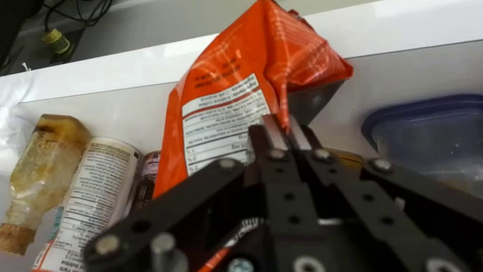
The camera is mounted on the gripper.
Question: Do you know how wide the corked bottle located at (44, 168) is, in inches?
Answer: The corked bottle located at (44, 168) is approximately 1.9 inches in width.

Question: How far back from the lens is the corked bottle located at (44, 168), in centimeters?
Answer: Relative to the camera, the corked bottle located at (44, 168) sits at a depth of 30.9 centimeters.

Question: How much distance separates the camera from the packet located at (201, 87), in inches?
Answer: The z-distance from the camera to the packet located at (201, 87) is 7.2 inches.

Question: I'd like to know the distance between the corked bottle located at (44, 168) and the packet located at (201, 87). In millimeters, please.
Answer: Taking depth into account, the corked bottle located at (44, 168) and the packet located at (201, 87) are 200 millimeters apart.

